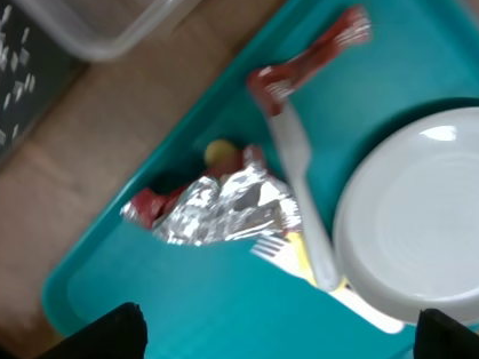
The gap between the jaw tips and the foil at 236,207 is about 144 millimetres.
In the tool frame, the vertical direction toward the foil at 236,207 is down.
